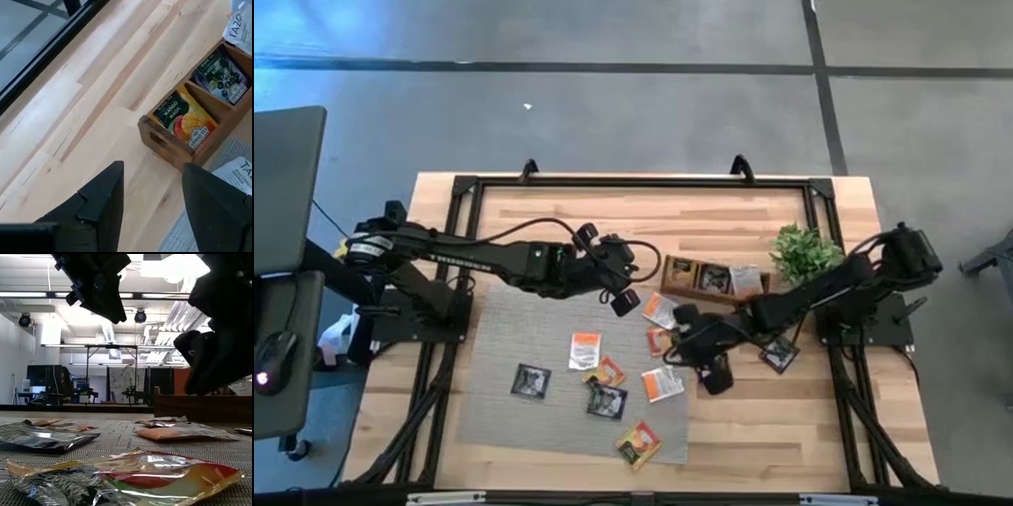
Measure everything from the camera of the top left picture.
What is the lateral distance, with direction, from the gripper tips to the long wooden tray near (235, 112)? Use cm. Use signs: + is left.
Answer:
-10.2
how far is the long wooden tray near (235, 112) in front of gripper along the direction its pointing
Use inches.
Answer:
6.9
